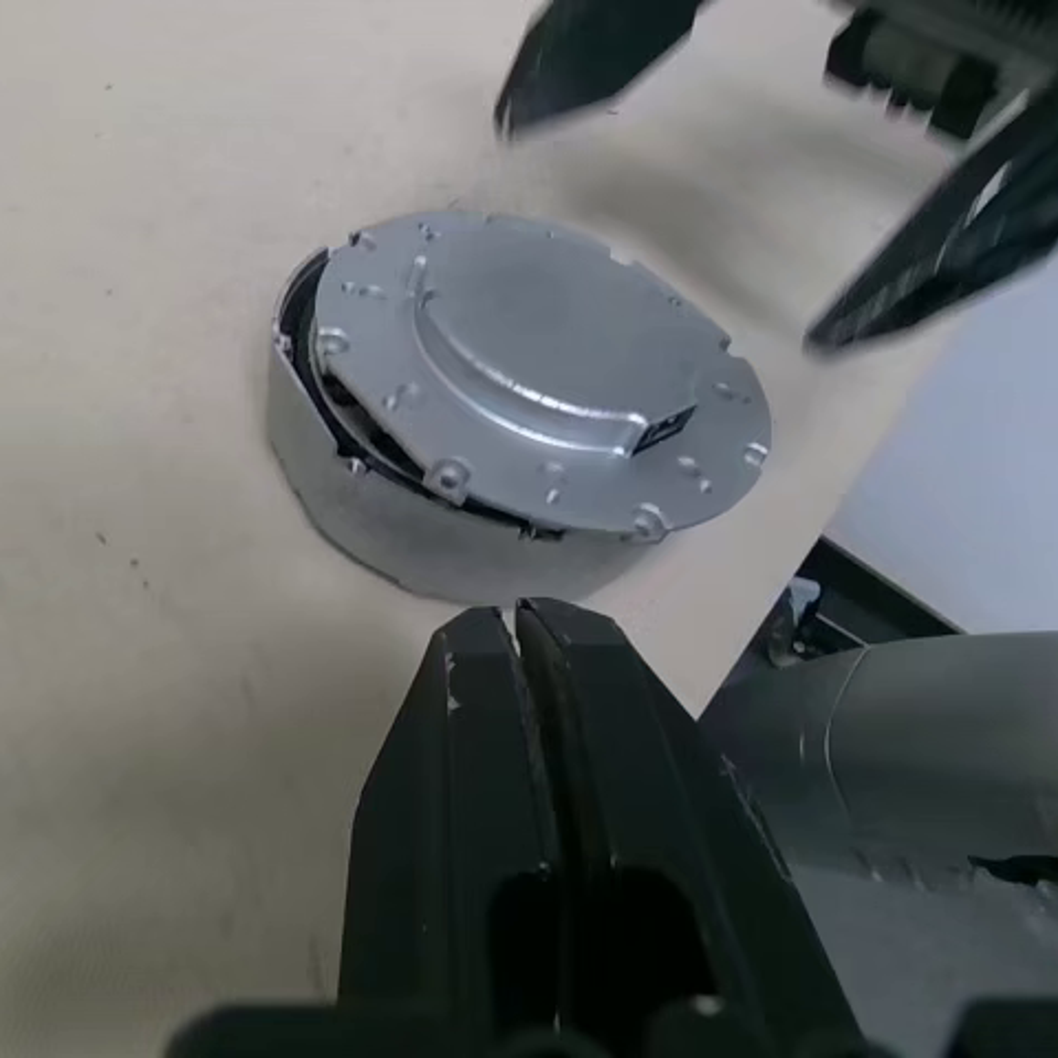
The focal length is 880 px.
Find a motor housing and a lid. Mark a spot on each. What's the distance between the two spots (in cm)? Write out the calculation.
Motor housing: pixel (366, 490), depth ≈ 14.8 cm
Lid: pixel (530, 378), depth ≈ 14.8 cm
Offset across the image ≈ 3.4 cm
Depth offset = 14.8 - 14.8 = 0.0 cm
Distance = √(offset across the image² + depth offset²) = √(3.4² + 0.0²) = 3.4 cm
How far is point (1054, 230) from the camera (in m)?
0.12
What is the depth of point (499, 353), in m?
0.15
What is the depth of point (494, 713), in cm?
7.1
